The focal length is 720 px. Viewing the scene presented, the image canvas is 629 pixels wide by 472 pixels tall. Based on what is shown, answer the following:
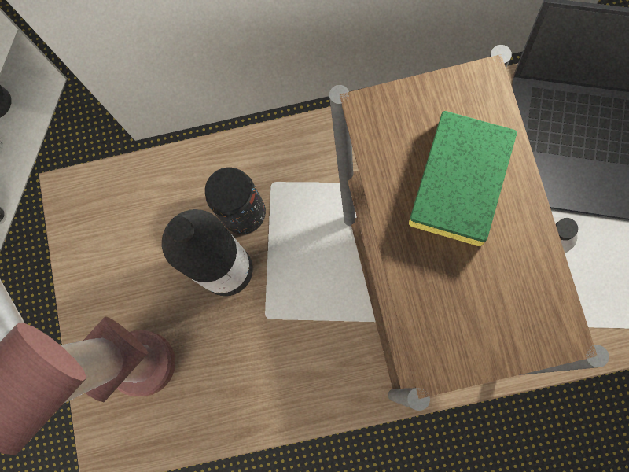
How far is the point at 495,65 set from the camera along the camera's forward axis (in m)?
0.679

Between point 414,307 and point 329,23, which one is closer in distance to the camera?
point 414,307

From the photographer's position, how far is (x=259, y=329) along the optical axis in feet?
3.826

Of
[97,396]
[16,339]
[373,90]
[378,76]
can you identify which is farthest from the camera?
[378,76]

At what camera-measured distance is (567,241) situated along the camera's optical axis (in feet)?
3.380

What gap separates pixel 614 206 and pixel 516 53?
0.989 metres

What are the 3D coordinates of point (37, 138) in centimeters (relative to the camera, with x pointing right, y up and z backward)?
(-79.2, 28.0, -206.3)

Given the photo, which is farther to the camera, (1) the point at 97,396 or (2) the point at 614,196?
(2) the point at 614,196

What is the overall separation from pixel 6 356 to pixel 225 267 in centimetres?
41.4

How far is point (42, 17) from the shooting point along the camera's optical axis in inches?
54.51

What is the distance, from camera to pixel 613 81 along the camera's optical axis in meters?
1.171

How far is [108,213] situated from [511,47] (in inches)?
49.75

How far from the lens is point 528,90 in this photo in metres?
1.205

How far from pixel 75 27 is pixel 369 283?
2.625ft

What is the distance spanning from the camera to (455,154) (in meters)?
0.637

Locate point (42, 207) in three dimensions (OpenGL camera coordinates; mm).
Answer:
(-764, 80, -2024)

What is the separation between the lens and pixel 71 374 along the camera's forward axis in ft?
2.079
